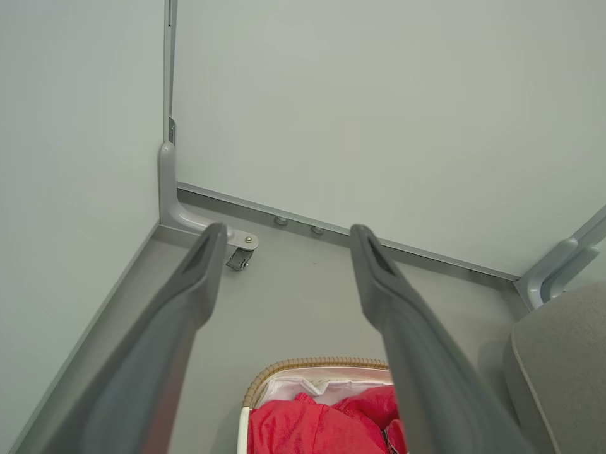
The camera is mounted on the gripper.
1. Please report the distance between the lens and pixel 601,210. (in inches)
27.9 inches.
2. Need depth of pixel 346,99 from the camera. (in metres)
0.568 metres.
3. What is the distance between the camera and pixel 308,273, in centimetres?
74.0 centimetres.
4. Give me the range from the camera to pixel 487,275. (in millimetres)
949 millimetres.
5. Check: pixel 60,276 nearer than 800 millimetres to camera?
Yep.
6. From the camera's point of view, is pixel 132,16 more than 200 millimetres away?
Yep.
